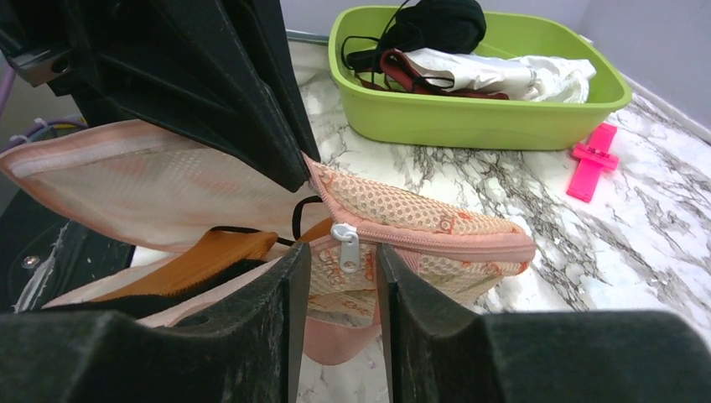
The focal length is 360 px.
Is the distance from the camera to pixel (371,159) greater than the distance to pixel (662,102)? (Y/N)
N
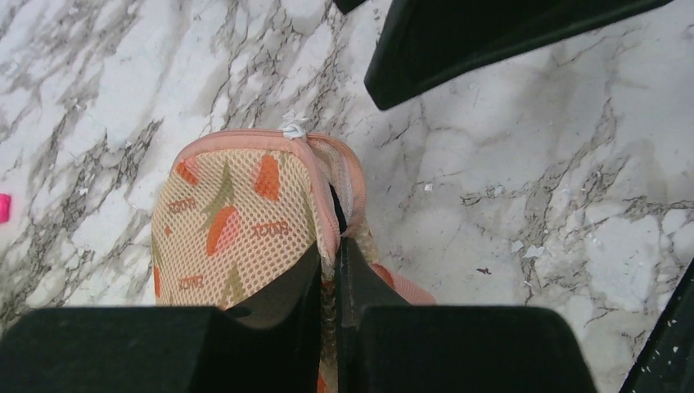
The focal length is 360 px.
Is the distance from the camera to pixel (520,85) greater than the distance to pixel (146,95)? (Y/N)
N
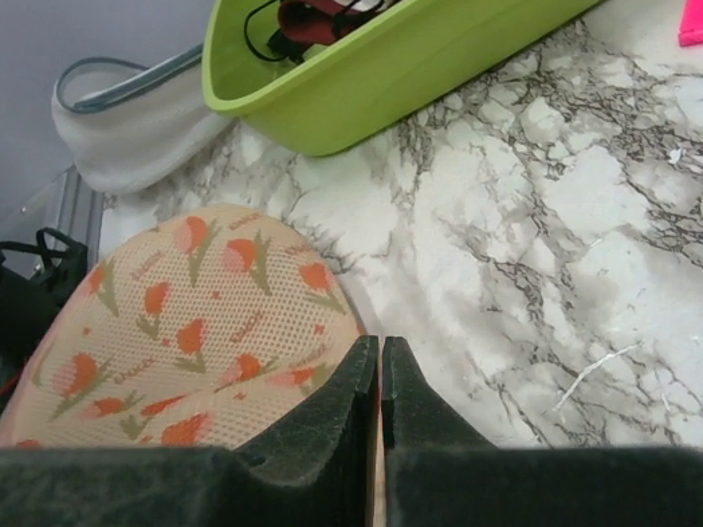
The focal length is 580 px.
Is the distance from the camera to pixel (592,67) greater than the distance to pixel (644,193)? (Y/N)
Y
